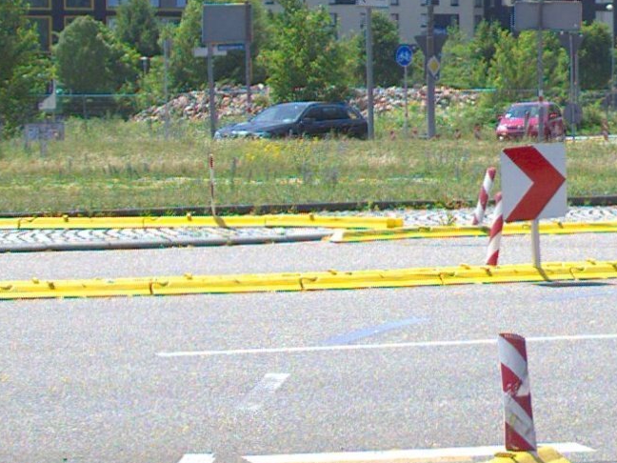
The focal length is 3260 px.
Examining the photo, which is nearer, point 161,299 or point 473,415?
point 473,415

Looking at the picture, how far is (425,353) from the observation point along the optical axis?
17.5 meters

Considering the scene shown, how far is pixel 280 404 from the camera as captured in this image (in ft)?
49.7

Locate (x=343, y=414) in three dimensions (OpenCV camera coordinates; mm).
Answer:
(159, 818, 14720)

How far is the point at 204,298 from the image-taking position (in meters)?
21.0

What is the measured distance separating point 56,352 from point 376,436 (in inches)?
156

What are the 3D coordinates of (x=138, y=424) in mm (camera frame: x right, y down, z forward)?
(-745, 841, 14454)

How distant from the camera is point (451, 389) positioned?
1565 cm

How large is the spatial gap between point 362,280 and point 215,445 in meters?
7.94

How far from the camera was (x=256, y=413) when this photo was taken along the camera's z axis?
1479 cm

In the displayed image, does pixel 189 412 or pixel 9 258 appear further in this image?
pixel 9 258

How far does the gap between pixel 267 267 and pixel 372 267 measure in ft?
2.53

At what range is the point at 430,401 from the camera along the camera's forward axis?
50.0 feet

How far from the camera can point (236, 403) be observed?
596 inches

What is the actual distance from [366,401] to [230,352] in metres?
2.45

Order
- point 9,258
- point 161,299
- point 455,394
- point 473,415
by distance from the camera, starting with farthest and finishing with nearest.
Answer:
1. point 9,258
2. point 161,299
3. point 455,394
4. point 473,415

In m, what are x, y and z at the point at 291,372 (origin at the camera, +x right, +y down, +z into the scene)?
(-0.08, 0.71, 16.52)

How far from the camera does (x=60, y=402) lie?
1512cm

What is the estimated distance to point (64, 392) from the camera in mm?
15715

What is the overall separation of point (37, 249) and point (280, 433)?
11.7 meters

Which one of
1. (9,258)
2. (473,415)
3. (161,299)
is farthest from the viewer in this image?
(9,258)

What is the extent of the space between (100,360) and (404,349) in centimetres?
169
